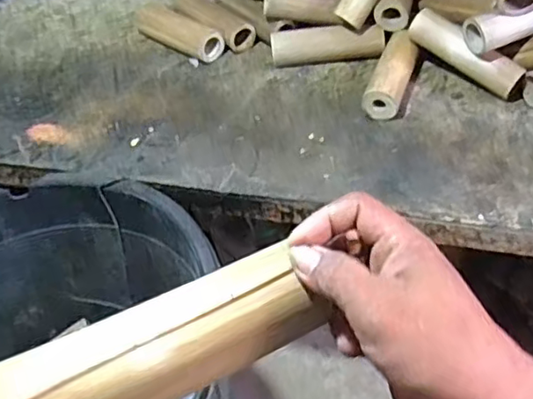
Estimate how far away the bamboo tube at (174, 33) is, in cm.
103.3
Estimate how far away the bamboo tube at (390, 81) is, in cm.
89.9
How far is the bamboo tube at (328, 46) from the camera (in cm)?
96.3
